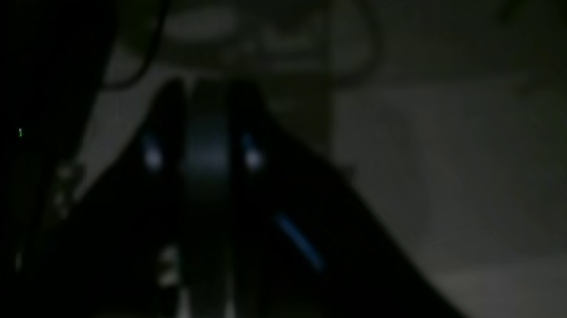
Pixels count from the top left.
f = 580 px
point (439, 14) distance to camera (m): 0.283
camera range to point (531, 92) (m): 0.282
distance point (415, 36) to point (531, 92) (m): 0.060
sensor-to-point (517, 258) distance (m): 0.270
